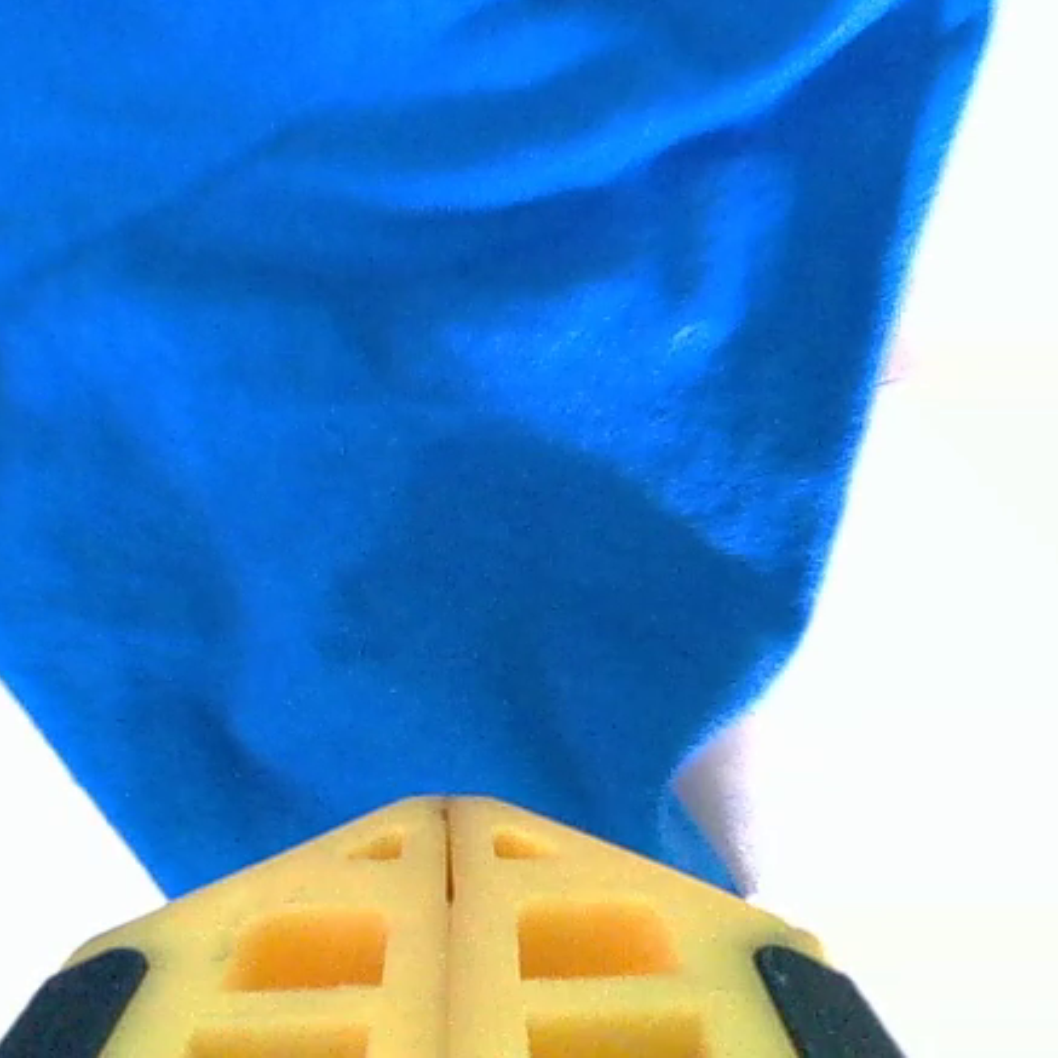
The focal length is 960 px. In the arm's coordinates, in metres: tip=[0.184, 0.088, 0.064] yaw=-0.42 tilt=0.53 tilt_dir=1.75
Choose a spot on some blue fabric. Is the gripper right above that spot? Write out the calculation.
Blue fabric: at (340, 381)
Going straight down, the gripper lands at: (545, 717)
Gap right in the image ≈ -0.034 m
Gap up in the image ≈ 0.051 m
Image right, in the arm's axes = (cos(yaw), sin(yaw)) = (cos(-0.42), sin(-0.42)) = (0.913, -0.408)
Image up, in the arm's axes = (-sin(yaw), cos(yaw)) = (0.408, 0.913)
Move = gap right × image right + gap up × image up = -0.034 × (0.913, -0.408) + 0.051 × (0.408, 0.913) = (-0.010, 0.060) m
Goal = tip + move = (0.184, 0.088) + (-0.010, 0.060) = (0.174, 0.148) m
Length of the move = √((-0.010)² + 0.060²) = 0.061 m
Lined up (within 0.02 m)? 0.061 ≥ 0.02, so no
